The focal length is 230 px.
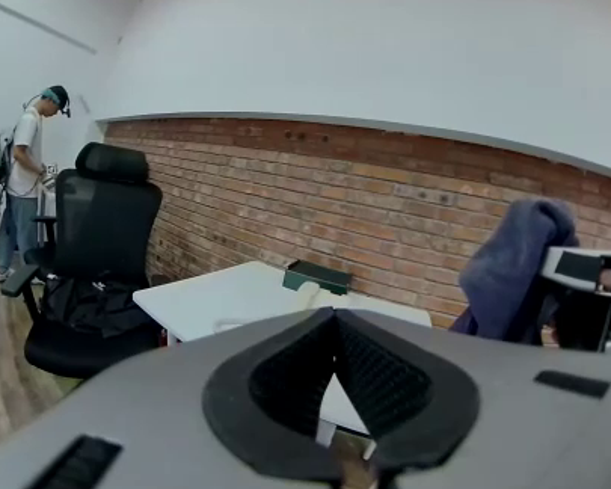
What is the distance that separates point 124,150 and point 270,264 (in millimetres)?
971

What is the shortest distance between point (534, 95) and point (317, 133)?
90.3 cm

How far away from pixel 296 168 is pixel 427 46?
0.763 m

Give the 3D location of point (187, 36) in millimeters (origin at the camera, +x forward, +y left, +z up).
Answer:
(1102, 881, 1376)

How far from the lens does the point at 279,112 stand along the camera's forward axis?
85.6 centimetres

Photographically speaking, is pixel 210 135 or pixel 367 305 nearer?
pixel 367 305

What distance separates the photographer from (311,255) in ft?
3.342

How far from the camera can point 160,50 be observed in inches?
48.94

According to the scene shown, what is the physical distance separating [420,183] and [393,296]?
1.543ft

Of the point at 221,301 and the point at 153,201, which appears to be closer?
the point at 221,301

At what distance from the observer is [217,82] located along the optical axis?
990mm

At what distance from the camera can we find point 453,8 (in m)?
0.483

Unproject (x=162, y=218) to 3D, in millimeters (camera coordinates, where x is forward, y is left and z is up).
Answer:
(1458, 987, 147)

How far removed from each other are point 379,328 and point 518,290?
16.2 centimetres

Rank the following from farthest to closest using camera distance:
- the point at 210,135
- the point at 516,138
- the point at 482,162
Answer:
the point at 210,135
the point at 482,162
the point at 516,138

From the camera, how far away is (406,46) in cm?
60.2

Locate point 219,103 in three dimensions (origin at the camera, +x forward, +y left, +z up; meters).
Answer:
(0.992, 0.459, 0.695)

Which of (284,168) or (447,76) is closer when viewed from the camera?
(447,76)

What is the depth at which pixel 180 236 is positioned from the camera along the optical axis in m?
1.380

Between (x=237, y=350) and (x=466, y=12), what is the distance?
119.5 centimetres

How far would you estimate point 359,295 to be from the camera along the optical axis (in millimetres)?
943

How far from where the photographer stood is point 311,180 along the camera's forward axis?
3.224ft

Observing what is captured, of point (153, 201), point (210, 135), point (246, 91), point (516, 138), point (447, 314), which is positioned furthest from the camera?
point (210, 135)
